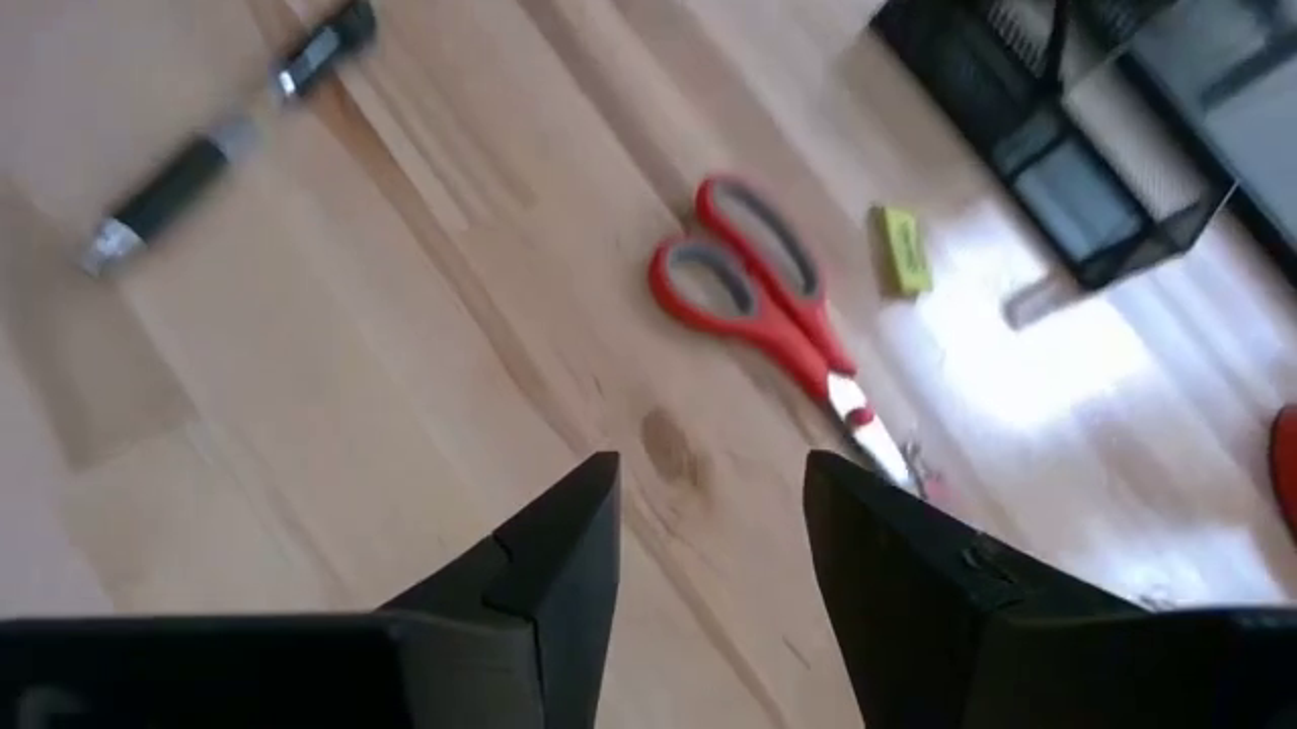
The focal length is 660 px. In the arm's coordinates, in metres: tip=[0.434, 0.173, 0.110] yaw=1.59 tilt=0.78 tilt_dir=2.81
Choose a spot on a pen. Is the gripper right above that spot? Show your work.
Pen: pixel (225, 140)
Going straight down, the gripper lands at: (575, 546)
Error right in the picture ≈ -0.125 m
Error up in the picture ≈ 0.122 m
Picture right, in the arm's axes = (cos(yaw), sin(yaw)) = (cos(1.59), sin(1.59)) = (-0.019, 1.000)
Picture up, in the arm's axes = (-sin(yaw), cos(yaw)) = (-1.000, -0.019)
Move = error right · picture right + error up · picture up = -0.125 · (-0.019, 1.000) + 0.122 · (-1.000, -0.019) = (-0.120, -0.127) m
Goal = tip + move = (0.434, 0.173) + (-0.120, -0.127) = (0.314, 0.046) m
Distance to move = √((-0.120)² + (-0.127)²) = 0.175 m
Lined up (within 0.02 m)? 0.175 ≥ 0.02, so no
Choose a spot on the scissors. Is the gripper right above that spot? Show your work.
Scissors: pixel (771, 304)
Going straight down, the gripper lands at: (575, 546)
Error right in the picture ≈ 0.075 m
Error up in the picture ≈ 0.098 m
Picture right, in the arm's axes = (cos(yaw), sin(yaw)) = (cos(1.59), sin(1.59)) = (-0.019, 1.000)
Picture up, in the arm's axes = (-sin(yaw), cos(yaw)) = (-1.000, -0.019)
Move = error right · picture right + error up · picture up = 0.075 · (-0.019, 1.000) + 0.098 · (-1.000, -0.019) = (-0.099, 0.073) m
Goal = tip + move = (0.434, 0.173) + (-0.099, 0.073) = (0.335, 0.246) m
Distance to move = √((-0.099)² + 0.073²) = 0.123 m
Lined up (within 0.02 m)? 0.123 ≥ 0.02, so no
